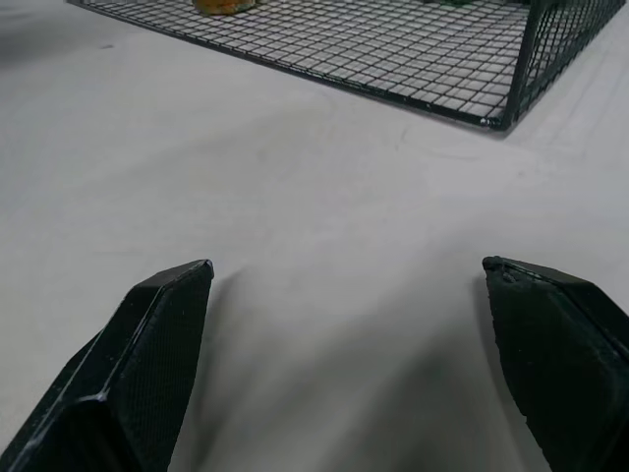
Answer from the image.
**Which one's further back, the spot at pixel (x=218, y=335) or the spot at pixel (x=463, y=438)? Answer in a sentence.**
Of the pair the spot at pixel (x=218, y=335) and the spot at pixel (x=463, y=438), the one farther out is the spot at pixel (x=218, y=335).

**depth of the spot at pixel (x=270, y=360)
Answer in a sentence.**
The spot at pixel (x=270, y=360) has a depth from the camera of 98 millimetres.

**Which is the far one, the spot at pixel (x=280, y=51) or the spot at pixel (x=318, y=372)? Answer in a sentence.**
Given the spot at pixel (x=280, y=51) and the spot at pixel (x=318, y=372), the farther one from the lens is the spot at pixel (x=280, y=51).

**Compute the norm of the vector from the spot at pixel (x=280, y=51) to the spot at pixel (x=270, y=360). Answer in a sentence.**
The segment joining the spot at pixel (x=280, y=51) and the spot at pixel (x=270, y=360) has a length of 203 millimetres.

